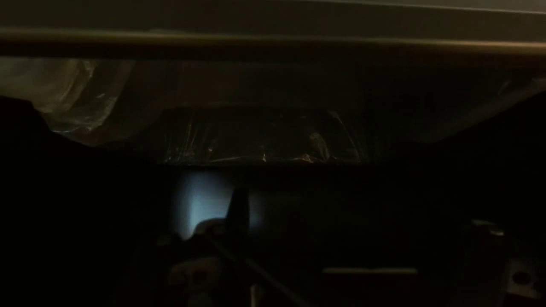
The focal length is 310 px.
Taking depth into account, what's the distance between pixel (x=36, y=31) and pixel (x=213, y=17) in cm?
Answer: About 6.7 centimeters.
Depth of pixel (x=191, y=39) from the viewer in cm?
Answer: About 12.3 centimeters.
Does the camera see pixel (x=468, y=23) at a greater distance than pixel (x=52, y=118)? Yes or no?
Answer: No.
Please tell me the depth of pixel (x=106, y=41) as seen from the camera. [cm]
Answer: About 12.2 centimeters.
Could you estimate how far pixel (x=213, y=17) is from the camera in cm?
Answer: About 12.4 centimeters.
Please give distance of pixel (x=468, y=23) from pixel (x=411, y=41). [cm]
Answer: About 2.7 centimeters.
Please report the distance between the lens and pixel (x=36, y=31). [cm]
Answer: About 11.9 centimeters.
